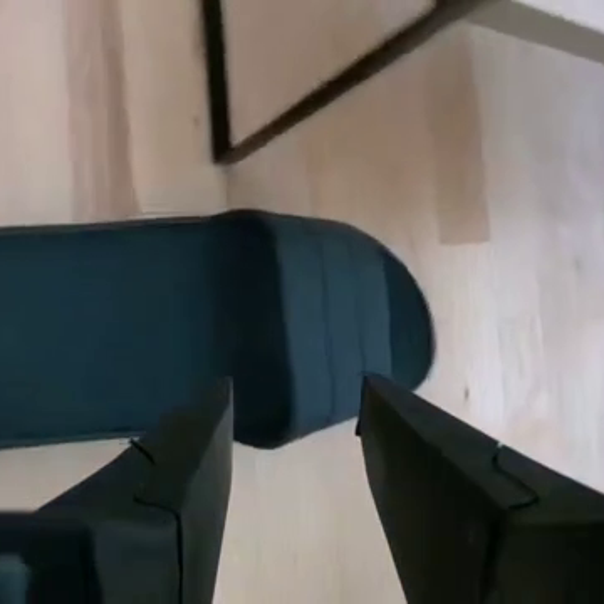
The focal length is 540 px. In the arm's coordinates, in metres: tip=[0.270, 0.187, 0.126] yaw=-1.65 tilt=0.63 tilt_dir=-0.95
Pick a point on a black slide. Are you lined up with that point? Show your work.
Black slide: pixel (66, 328)
Going straight down, the gripper lands at: (131, 363)
Error right in the image ≈ -0.024 m
Error up in the image ≈ 0.012 m
Image right, in the arm's axes = (cos(yaw), sin(yaw)) = (cos(-1.65), sin(-1.65)) = (-0.079, -0.997)
Image up, in the arm's axes = (-sin(yaw), cos(yaw)) = (0.997, -0.079)
Move = error right × image right + error up × image up = -0.024 × (-0.079, -0.997) + 0.012 × (0.997, -0.079) = (0.014, 0.023) m
New position = tip + move = (0.270, 0.187) + (0.014, 0.023) = (0.284, 0.210) m
Length of the move = √(0.014² + 0.023²) = 0.027 m
Lined up (within 0.02 m)? 0.027 ≥ 0.02, so no
